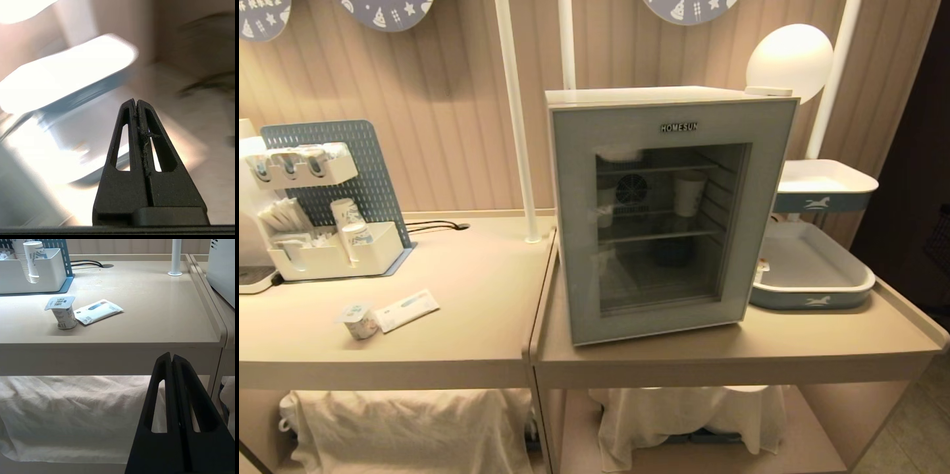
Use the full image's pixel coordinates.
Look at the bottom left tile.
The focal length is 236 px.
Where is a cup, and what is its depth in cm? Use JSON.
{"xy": [61, 312], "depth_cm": 53.9}
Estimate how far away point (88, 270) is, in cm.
94.5
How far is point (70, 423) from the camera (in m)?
0.853
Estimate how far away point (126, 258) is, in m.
1.043
